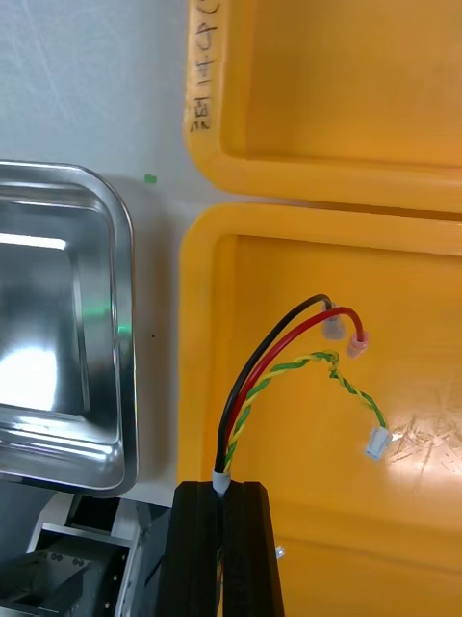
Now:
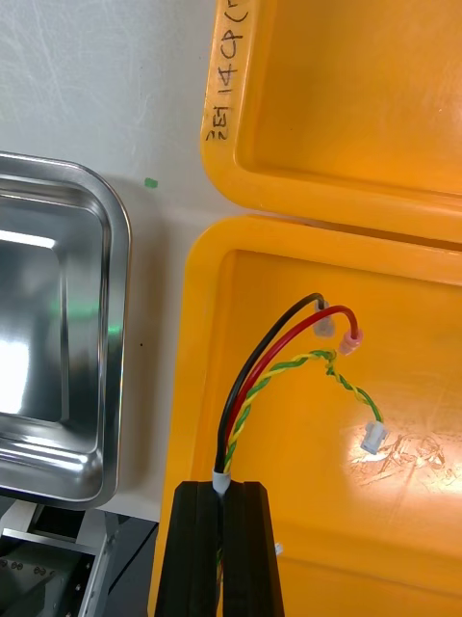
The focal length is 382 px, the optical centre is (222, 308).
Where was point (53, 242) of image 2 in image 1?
[64, 243]
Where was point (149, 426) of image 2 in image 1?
[166, 416]
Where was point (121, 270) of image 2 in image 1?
[126, 264]
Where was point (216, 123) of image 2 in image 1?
[198, 114]
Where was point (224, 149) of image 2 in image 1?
[208, 138]
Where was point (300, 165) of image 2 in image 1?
[293, 149]
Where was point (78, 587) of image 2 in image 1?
[115, 577]
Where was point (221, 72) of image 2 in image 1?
[199, 64]
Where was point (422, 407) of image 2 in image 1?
[435, 385]
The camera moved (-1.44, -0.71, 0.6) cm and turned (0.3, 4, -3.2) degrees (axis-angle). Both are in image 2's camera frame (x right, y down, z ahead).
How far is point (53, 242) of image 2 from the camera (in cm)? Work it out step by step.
Same point in image 1: (64, 243)
Lens distortion: small
With the camera's turn undone = (64, 243) rotated by (-0.3, -4, 3.2) degrees = (36, 233)
Parallax in x = 36 − 53 = -17 px
Pixels from centre = 36 − 222 = -186 px
Depth = (focal length × move right − pixels from centre × move ahead) ÷ parallax = (382 × (-1.44) − (-186) × 0.6) ÷ (-17) = (-550.08 − (-111.6)) ÷ (-17) = -438.48 ÷ (-17) = 25.8 cm
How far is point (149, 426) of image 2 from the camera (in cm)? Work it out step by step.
Same point in image 1: (166, 416)
Lens distortion: small
With the camera's turn undone = (166, 416) rotated by (-0.3, -4, 3.2) degrees = (132, 416)
Parallax in x = 132 − 149 = -17 px
Pixels from centre = 132 − 222 = -90 px
Depth = (focal length × move right − pixels from centre × move ahead) ÷ parallax = (382 × (-1.44) − (-90) × 0.6) ÷ (-17) = (-550.08 − (-54)) ÷ (-17) = -496.08 ÷ (-17) = 29.2 cm
